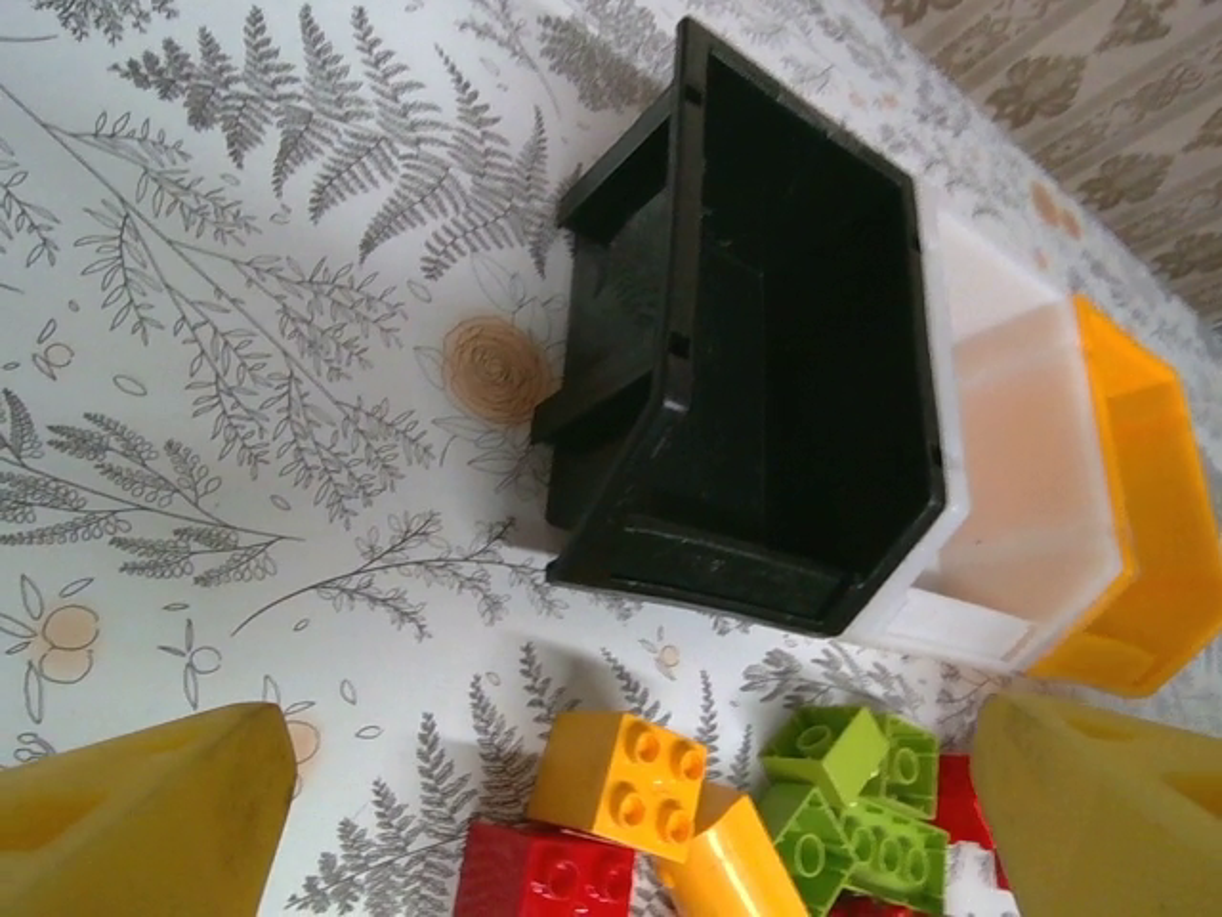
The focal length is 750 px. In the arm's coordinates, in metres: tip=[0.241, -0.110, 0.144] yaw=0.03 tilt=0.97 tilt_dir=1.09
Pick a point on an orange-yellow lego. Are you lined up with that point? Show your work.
Orange-yellow lego: pixel (621, 778)
Going straight down, the gripper lands at: (339, 735)
Gap right in the image ≈ 0.064 m
Gap up in the image ≈ -0.012 m
Image right, in the arm's axes = (cos(yaw), sin(yaw)) = (cos(0.03), sin(0.03)) = (1.000, 0.030)
Image up, in the arm's axes = (-sin(yaw), cos(yaw)) = (-0.030, 1.000)
Move = gap right × image right + gap up × image up = 0.064 × (1.000, 0.030) + (-0.012) × (-0.030, 1.000) = (0.064, -0.010) m
Goal = tip + move = (0.241, -0.110) + (0.064, -0.010) = (0.305, -0.120) m
Length of the move = √(0.064² + (-0.010)²) = 0.065 m
Lined up (within 0.02 m)? 0.065 ≥ 0.02, so no
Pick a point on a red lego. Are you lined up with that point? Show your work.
Red lego: pixel (524, 870)
Going straight down, the gripper lands at: (339, 735)
Gap right in the image ≈ 0.037 m
Gap up in the image ≈ -0.031 m
Image right, in the arm's axes = (cos(yaw), sin(yaw)) = (cos(0.03), sin(0.03)) = (1.000, 0.030)
Image up, in the arm's axes = (-sin(yaw), cos(yaw)) = (-0.030, 1.000)
Move = gap right × image right + gap up × image up = 0.037 × (1.000, 0.030) + (-0.031) × (-0.030, 1.000) = (0.038, -0.030) m
Goal = tip + move = (0.241, -0.110) + (0.038, -0.030) = (0.279, -0.140) m
Length of the move = √(0.038² + (-0.030)²) = 0.048 m
Lined up (within 0.02 m)? 0.048 ≥ 0.02, so no
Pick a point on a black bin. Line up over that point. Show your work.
Black bin: pixel (739, 425)
Going straight down, the gripper lands at: (339, 735)
Gap right in the image ≈ 0.148 m
Gap up in the image ≈ 0.120 m
Image right, in the arm's axes = (cos(yaw), sin(yaw)) = (cos(0.03), sin(0.03)) = (1.000, 0.030)
Image up, in the arm's axes = (-sin(yaw), cos(yaw)) = (-0.030, 1.000)
Move = gap right × image right + gap up × image up = 0.148 × (1.000, 0.030) + 0.120 × (-0.030, 1.000) = (0.144, 0.124) m
Goal = tip + move = (0.241, -0.110) + (0.144, 0.124) = (0.385, 0.014) m
Length of the move = √(0.144² + 0.124²) = 0.190 m
Lined up before the move (within 0.02 m)? 0.190 ≥ 0.02, so no
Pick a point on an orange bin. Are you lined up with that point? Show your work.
Orange bin: pixel (1156, 619)
Going straight down, the gripper lands at: (339, 735)
Gap right in the image ≈ 0.400 m
Gap up in the image ≈ 0.050 m
Image right, in the arm's axes = (cos(yaw), sin(yaw)) = (cos(0.03), sin(0.03)) = (1.000, 0.030)
Image up, in the arm's axes = (-sin(yaw), cos(yaw)) = (-0.030, 1.000)
Move = gap right × image right + gap up × image up = 0.400 × (1.000, 0.030) + 0.050 × (-0.030, 1.000) = (0.399, 0.062) m
Goal = tip + move = (0.241, -0.110) + (0.399, 0.062) = (0.640, -0.048) m
Length of the move = √(0.399² + 0.062²) = 0.404 m
Lined up (within 0.02 m)? 0.404 ≥ 0.02, so no
